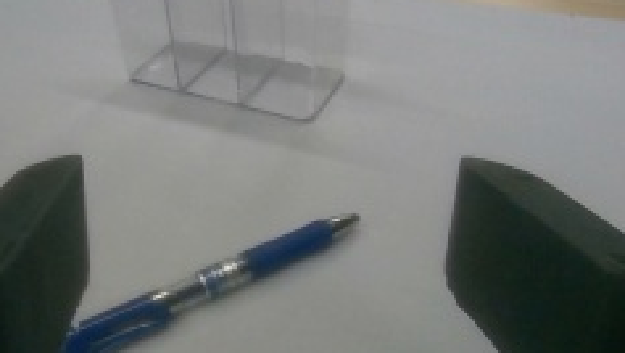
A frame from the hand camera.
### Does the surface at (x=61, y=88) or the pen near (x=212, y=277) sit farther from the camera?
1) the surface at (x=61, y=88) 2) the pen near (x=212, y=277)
1

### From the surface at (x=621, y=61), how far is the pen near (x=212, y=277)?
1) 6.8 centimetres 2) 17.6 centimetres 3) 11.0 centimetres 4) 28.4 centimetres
4

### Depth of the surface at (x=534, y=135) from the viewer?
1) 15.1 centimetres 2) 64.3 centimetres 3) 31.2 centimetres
3

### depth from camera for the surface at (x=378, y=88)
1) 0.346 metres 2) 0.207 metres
1

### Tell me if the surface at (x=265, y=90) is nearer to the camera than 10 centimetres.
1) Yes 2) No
2

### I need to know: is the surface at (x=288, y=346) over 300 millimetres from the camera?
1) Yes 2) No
2

